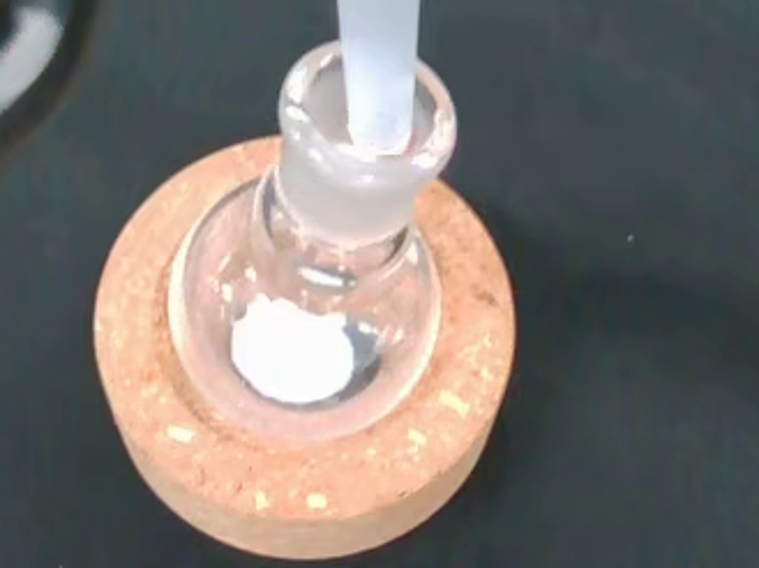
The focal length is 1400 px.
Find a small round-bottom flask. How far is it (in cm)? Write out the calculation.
Location: (307, 299)
Opposite edges: (203, 217), (436, 274)
Span in the image = sqrt((436 - 203)**2 + (274 - 217)**2) = 240 px
Real span ~ 4.4 cm
Depth = focal length * real span / span in the image = 1400 * 4.4 / 240 = 25.7 cm
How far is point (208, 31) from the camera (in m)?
0.320
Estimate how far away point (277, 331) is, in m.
0.254
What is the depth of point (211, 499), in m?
0.252
